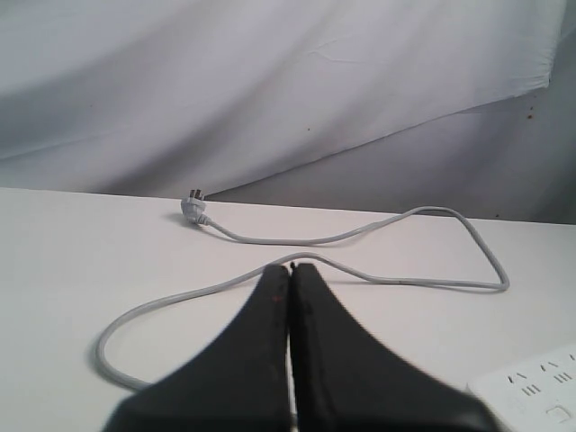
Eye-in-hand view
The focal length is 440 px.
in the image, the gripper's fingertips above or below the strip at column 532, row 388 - above
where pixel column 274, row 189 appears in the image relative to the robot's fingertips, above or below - above
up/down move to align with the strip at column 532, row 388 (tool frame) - down 21.0 centimetres
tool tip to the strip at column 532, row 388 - 35.1 centimetres
